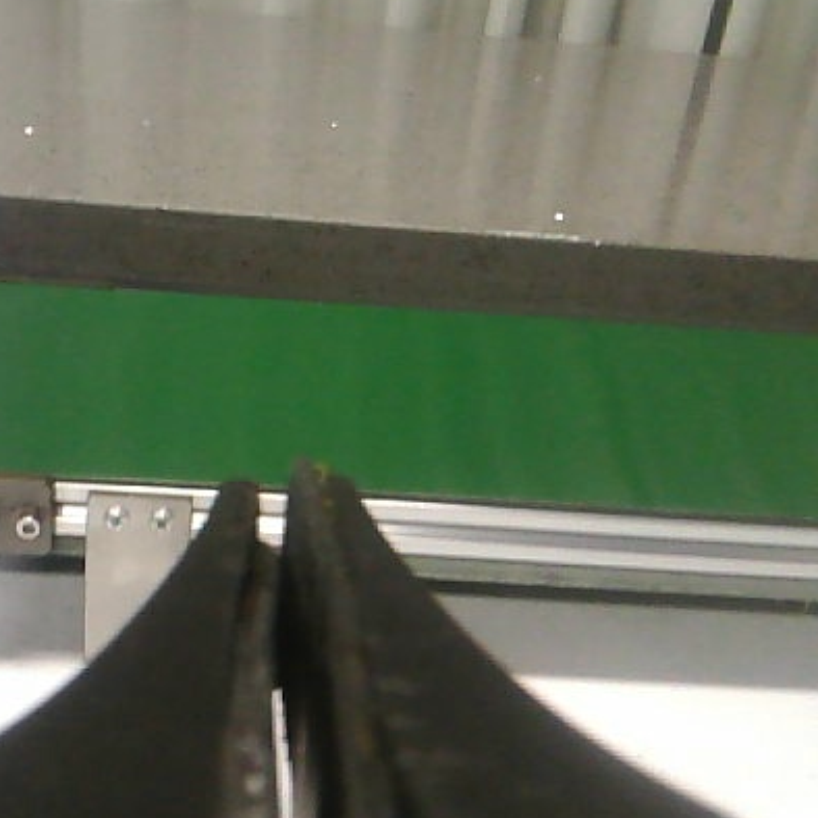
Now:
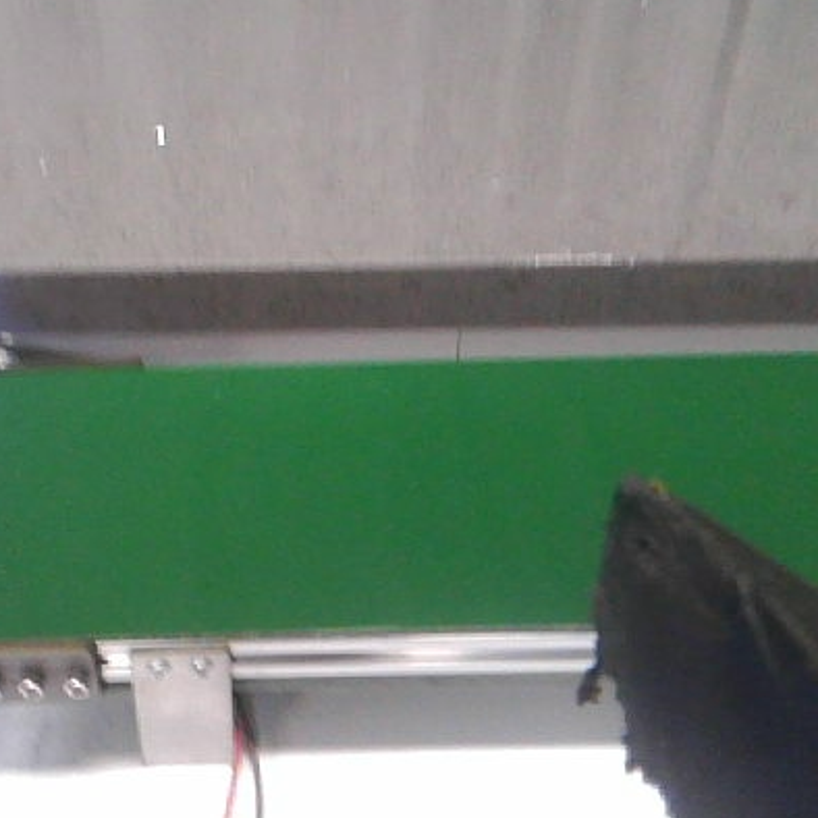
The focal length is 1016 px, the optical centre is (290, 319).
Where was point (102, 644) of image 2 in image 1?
[60, 486]
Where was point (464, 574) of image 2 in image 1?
[432, 461]
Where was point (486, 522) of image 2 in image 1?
[456, 426]
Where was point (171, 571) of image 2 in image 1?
[134, 436]
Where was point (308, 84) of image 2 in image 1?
[290, 105]
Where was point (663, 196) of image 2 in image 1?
[626, 205]
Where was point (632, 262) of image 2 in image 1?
[597, 243]
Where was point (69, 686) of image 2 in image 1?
[21, 524]
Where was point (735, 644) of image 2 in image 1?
on the gripper
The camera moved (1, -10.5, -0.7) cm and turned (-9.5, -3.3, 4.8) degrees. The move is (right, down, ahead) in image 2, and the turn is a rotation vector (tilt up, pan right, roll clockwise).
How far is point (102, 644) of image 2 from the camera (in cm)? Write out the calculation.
In image 1: (60, 486)
Lens distortion: small
Without the rotation = (60, 486) rotated by (9.5, 3.3, -4.8) degrees = (131, 331)
Shift in y = 331 - 644 = -313 px
Pixels from centre = 331 - 319 = 12 px
Depth = (focal length × move down - pixels from centre × move ahead) / shift = (1016 × (-10.5) - 12 × (-0.7)) / (-313) = (-10668 - (-8.4)) / (-313) = -10659.6 / (-313) = 34.1 cm
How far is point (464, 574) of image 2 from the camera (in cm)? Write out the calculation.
In image 1: (432, 461)
Lens distortion: small
Without the rotation = (432, 461) rotated by (9.5, 3.3, -4.8) degrees = (495, 278)
Shift in y = 278 - 574 = -296 px
Pixels from centre = 278 - 319 = -41 px
Depth = (focal length × move down - pixels from centre × move ahead) / shift = (1016 × (-10.5) - (-41) × (-0.7)) / (-296) = (-10668 - 28.7) / (-296) = -10696.7 / (-296) = 36.1 cm
